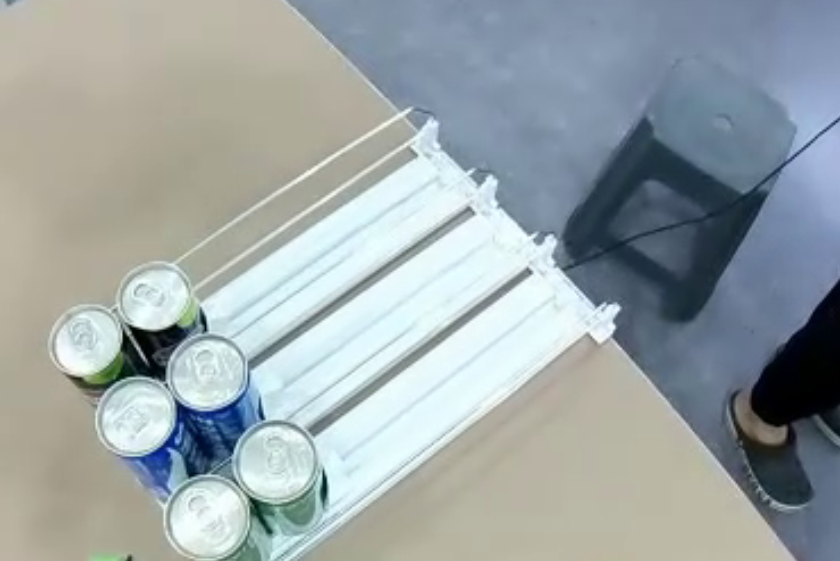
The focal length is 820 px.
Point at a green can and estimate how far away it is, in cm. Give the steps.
Position in the image: (278, 457)
Endpoints: (251, 498), (319, 452)
Size in the image = √((319 - 251)² + (498 - 452)²) = 82 px
Actual size ≈ 4.9 cm
Depth = focal length · actual size / size in the image = 820 · 4.9 / 82 = 49.0 cm
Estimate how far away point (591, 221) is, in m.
1.580
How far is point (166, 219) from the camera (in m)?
0.707
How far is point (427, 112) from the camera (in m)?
1.828
